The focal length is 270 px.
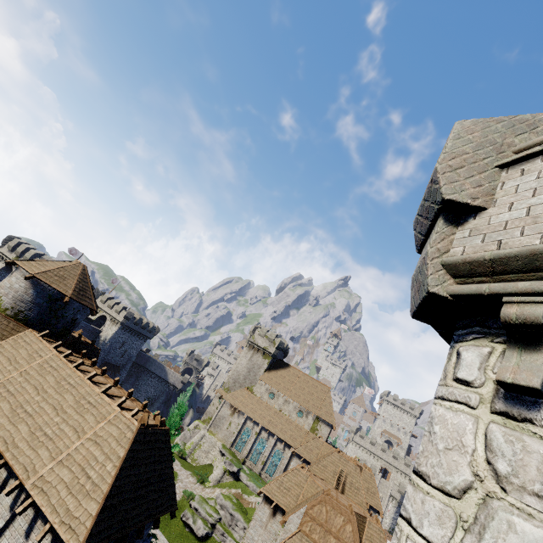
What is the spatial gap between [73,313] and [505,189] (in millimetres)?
23528

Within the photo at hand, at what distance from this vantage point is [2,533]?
10.4 meters

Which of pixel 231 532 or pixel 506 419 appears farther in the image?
pixel 231 532

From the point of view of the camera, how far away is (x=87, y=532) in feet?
31.6

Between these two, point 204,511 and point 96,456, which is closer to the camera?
point 96,456

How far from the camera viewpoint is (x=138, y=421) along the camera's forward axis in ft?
43.5

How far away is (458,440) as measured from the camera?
2.63 meters

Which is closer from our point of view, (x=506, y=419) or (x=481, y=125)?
(x=506, y=419)

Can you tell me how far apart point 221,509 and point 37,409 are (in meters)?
26.7

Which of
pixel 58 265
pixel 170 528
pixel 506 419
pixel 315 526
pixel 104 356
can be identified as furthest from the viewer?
pixel 104 356

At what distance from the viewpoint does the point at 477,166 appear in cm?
388

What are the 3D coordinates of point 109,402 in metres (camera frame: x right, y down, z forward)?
(-8.20, 6.61, 13.70)

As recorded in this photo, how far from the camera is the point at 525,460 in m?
2.21

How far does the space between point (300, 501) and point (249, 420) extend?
2171cm

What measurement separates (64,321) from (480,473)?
913 inches

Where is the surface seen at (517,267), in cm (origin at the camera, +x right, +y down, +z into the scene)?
(254, -4, 280)

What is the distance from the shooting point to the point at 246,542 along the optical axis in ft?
81.1

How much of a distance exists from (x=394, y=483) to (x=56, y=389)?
8439 centimetres

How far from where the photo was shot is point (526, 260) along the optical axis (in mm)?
2736

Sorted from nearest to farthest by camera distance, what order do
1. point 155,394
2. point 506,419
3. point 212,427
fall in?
1. point 506,419
2. point 212,427
3. point 155,394

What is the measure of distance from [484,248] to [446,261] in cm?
40

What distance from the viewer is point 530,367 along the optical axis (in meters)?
2.44

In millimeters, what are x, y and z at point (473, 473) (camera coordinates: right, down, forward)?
(1782, 1789, 2400)
